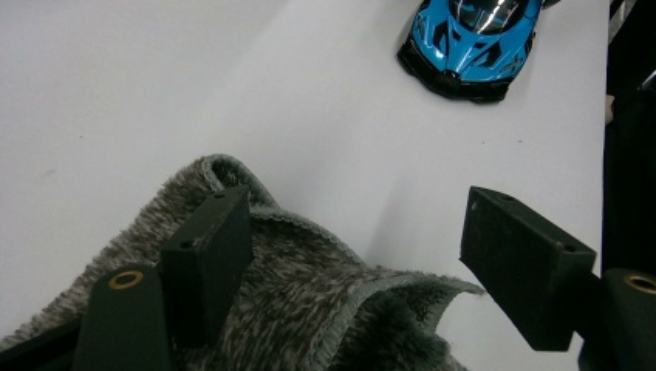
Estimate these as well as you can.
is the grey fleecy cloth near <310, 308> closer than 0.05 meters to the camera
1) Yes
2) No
2)
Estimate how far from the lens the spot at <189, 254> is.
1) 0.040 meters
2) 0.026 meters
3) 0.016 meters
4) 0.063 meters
4)
